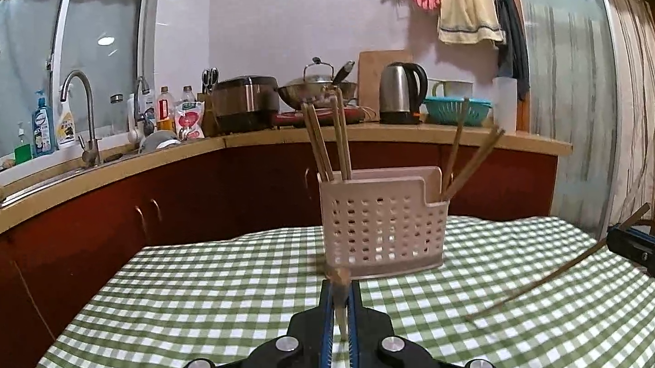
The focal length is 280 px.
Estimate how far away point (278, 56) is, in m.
1.309
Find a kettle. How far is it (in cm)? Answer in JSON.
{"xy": [403, 92], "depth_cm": 89.2}
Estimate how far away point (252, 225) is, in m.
1.021
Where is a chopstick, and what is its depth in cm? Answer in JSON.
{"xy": [497, 132], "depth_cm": 31.2}
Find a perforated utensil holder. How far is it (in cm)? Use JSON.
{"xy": [382, 218], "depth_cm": 37.3}
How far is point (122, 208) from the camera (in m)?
0.547
